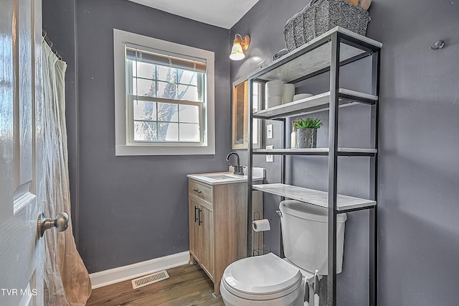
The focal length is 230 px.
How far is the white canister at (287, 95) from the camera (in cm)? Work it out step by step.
Edges: (289, 83), (287, 103)
True size ~ 14.2 cm
Size in pixels = sqrt((289 - 287)**2 + (103 - 83)**2) = 20 px
Depth = focal length * true size / size in pixels = 230 * 14.2 / 20 = 163.3 cm
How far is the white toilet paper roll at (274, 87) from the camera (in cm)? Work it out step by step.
Edges: (265, 87), (283, 87)
True size ~ 13.1 cm
Size in pixels = 283 - 265 = 18 px
Depth = focal length * true size / size in pixels = 230 * 13.1 / 18 = 167.4 cm
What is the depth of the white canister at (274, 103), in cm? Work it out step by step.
Edges: (265, 102), (281, 102)
True size ~ 11.8 cm
Size in pixels = 281 - 265 = 16 px
Depth = focal length * true size / size in pixels = 230 * 11.8 / 16 = 169.6 cm
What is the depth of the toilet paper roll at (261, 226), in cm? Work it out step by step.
Edges: (252, 225), (270, 225)
True size ~ 13.1 cm
Size in pixels = 270 - 252 = 18 px
Depth = focal length * true size / size in pixels = 230 * 13.1 / 18 = 167.4 cm
